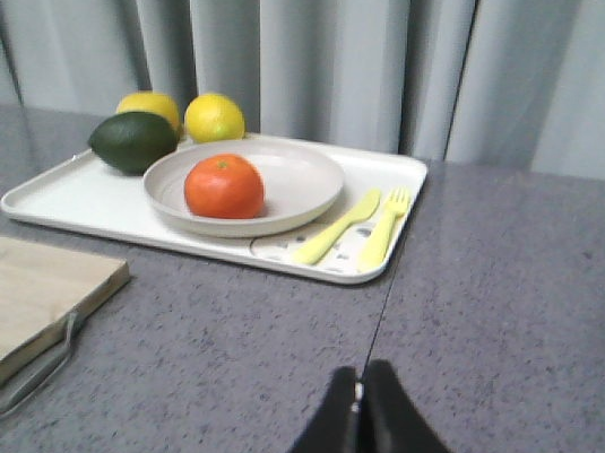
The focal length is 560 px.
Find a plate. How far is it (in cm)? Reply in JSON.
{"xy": [302, 181], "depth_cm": 62.2}
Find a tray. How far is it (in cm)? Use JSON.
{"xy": [81, 195], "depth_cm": 56.7}
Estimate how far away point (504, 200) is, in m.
0.617
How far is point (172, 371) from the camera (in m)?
0.365
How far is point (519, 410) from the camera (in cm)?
35.1
